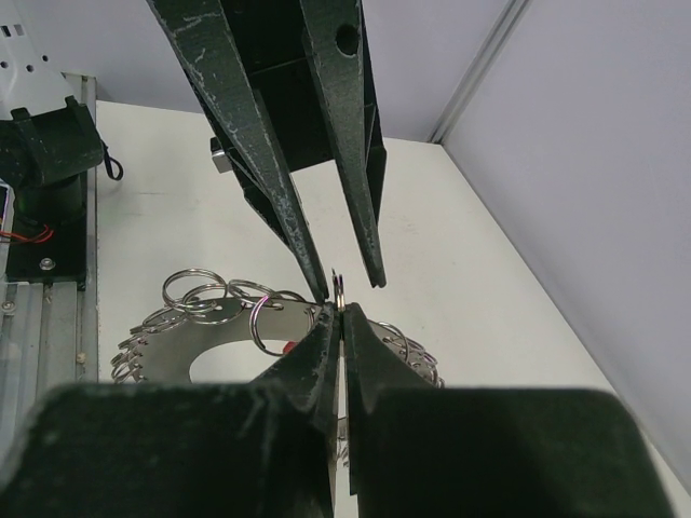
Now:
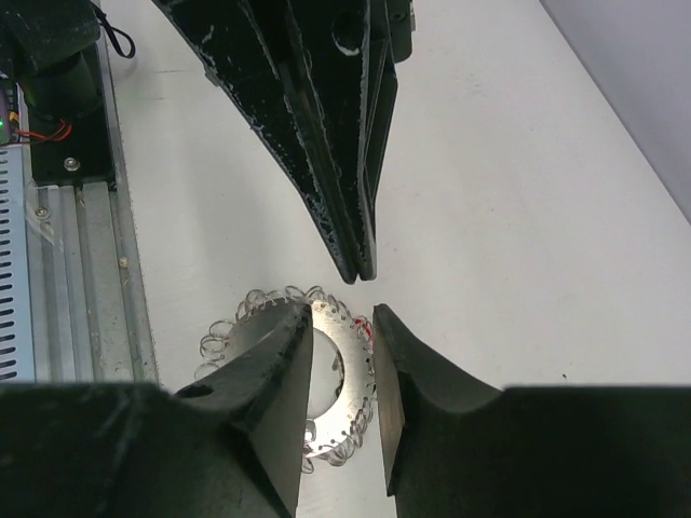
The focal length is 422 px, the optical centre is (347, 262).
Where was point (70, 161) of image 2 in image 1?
[47, 261]
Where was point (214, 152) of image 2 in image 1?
[181, 263]
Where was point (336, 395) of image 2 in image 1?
hidden
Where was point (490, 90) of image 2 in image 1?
[420, 229]
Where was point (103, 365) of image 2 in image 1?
hidden
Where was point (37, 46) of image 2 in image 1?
[48, 167]
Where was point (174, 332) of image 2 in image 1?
hidden
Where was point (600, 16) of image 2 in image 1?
[502, 182]
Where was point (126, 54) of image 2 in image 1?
[115, 177]
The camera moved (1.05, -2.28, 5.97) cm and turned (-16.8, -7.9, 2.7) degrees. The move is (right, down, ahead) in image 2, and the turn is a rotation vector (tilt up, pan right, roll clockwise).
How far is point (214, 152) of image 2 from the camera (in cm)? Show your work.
Same point in image 1: (181, 263)
Lens distortion: small
Without the rotation = (181, 263) rotated by (16.8, 7.9, -2.7) degrees = (238, 145)
Disparity in x = 238 - 214 = 24 px
Pixels from centre = 238 - 347 = -109 px
Depth = (focal length * move right - pixels from centre * move ahead) / disparity = (422 * 1.05 - (-109) * 5.97) / 24 = (443.1 - (-650.73)) / 24 = 1093.83 / 24 = 45.6 cm
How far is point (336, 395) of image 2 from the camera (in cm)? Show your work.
Same point in image 1: hidden, so can't triangulate
Depth by eye: about 38.0 cm
